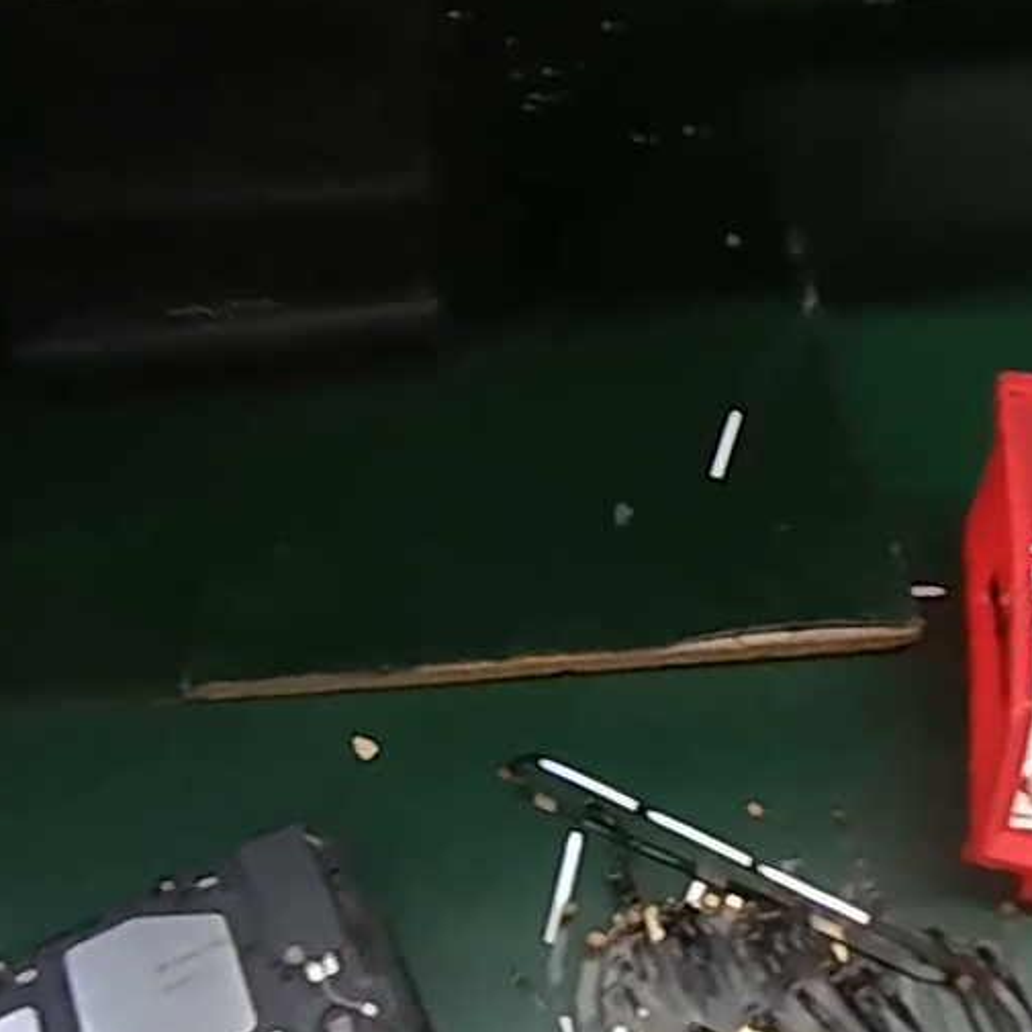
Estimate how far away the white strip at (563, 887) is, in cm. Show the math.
Edge pixels: (577, 829), (551, 945)
True span ≈ 3.5 cm
Apparent span = sqrt((577 - 551)^2 + (945 - 829)^2) = 119 px
Focal length ≈ 1160 px
Distance = focal length * true span / apparent span = 1160 * 3.5 / 119 = 34.1 cm
